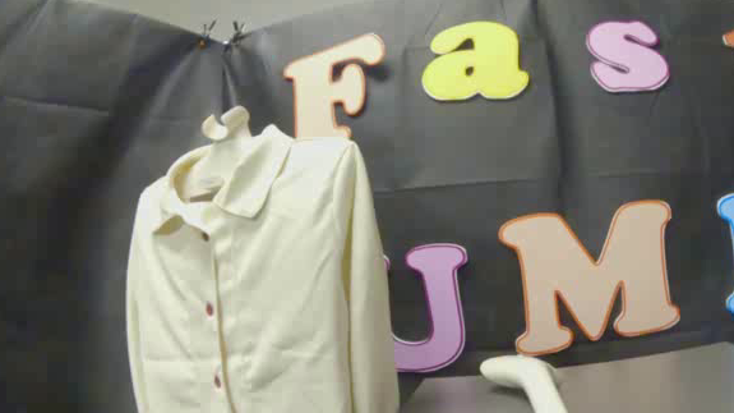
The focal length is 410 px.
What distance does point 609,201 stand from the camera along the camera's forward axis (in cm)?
70.1

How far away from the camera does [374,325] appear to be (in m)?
0.451

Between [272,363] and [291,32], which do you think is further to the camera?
[291,32]

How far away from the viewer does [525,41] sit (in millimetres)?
840

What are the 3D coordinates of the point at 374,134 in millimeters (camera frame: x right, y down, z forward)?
(10, -182, 919)

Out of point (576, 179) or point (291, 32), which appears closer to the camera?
point (576, 179)

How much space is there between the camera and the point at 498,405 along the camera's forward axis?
1.473 ft

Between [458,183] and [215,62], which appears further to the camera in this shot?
[215,62]

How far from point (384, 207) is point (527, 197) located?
299mm

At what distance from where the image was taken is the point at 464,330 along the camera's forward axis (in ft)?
2.545

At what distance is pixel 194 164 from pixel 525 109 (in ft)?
2.128

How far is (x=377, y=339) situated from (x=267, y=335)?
0.132m

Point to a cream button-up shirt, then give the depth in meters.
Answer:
(252, 313), 0.469 meters

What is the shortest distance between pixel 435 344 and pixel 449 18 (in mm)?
875

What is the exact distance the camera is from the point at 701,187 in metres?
0.625

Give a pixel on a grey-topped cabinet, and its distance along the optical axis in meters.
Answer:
(709, 390), 0.306 meters

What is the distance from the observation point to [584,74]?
0.771 meters

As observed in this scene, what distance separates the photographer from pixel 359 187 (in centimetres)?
49.9

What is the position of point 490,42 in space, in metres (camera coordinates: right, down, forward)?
(0.249, -0.445, 0.865)
